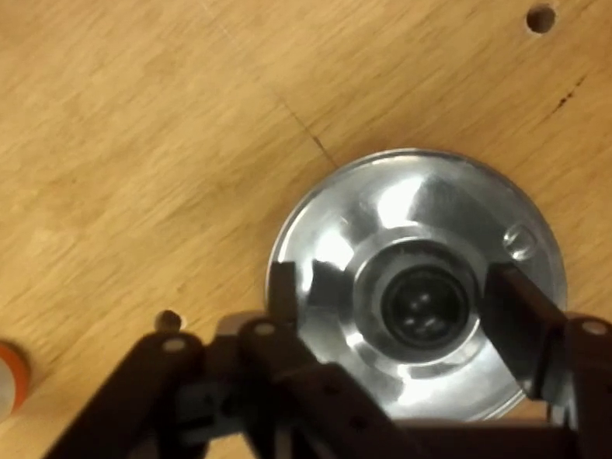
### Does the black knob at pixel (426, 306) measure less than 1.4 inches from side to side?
yep

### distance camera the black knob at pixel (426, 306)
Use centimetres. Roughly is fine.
17 centimetres

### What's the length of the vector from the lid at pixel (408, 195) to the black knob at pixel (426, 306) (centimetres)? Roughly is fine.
3 centimetres

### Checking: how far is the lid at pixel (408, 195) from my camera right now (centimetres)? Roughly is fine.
18 centimetres

